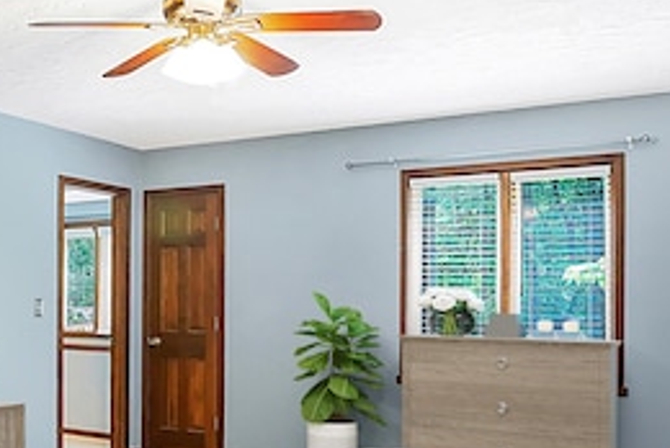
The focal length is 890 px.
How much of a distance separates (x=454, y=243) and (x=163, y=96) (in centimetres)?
217

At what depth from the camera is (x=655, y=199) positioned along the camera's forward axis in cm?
564

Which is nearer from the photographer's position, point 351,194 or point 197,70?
point 197,70

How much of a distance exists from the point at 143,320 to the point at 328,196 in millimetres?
1760

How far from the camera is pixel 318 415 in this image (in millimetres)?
5863

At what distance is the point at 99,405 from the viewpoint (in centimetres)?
774

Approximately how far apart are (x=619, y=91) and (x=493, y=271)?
1275mm

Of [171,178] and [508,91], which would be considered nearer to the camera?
[508,91]

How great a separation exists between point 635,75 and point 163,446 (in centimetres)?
410

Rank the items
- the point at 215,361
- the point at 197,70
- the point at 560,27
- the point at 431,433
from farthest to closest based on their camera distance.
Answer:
1. the point at 215,361
2. the point at 431,433
3. the point at 560,27
4. the point at 197,70

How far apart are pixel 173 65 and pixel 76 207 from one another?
16.8 feet

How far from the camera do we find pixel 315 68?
481 cm

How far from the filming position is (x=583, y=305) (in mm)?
5824

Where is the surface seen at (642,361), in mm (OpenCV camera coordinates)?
(1725, 817, 5574)

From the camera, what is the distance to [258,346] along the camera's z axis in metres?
6.56

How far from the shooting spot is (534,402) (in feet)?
17.2

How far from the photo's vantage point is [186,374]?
6782mm

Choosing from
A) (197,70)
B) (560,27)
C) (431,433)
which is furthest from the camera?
(431,433)

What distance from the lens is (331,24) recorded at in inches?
128

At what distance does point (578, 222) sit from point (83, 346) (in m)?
4.26

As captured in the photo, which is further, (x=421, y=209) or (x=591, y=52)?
(x=421, y=209)

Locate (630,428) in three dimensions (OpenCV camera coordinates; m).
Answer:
(1.67, 1.21, 5.56)

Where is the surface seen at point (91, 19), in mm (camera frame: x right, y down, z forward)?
(-1073, -902, 3882)
